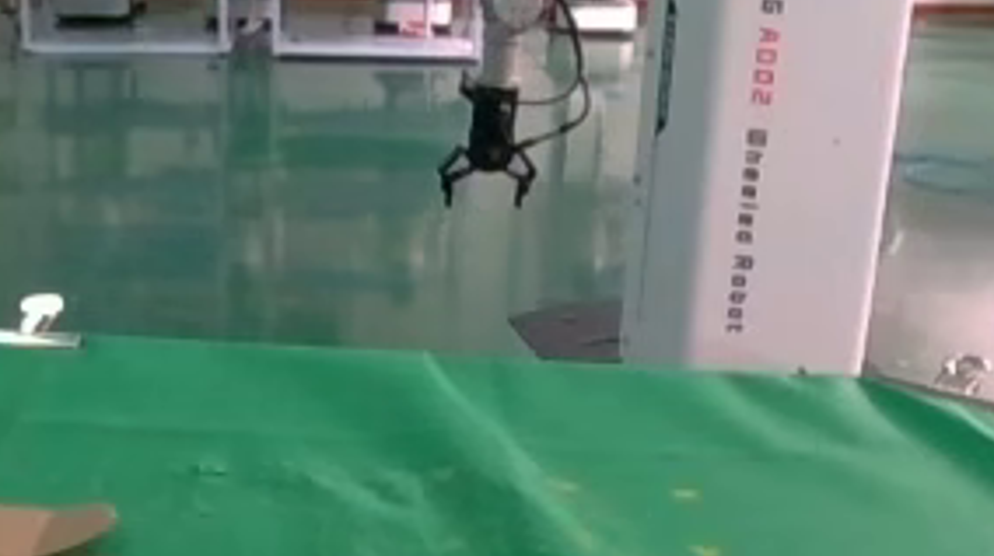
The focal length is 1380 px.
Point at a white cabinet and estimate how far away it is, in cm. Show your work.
Position in the image: (785, 19)
Edges: (651, 10), (909, 31)
Size in the image = √((909 − 651)² + (31 − 10)²) = 259 px
Physical size ≈ 29.4 cm
Depth = focal length × physical size ÷ size in the image = 1380 × 29.4 ÷ 259 = 156.6 cm
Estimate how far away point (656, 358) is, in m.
1.765
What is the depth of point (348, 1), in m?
5.730
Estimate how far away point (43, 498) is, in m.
0.646
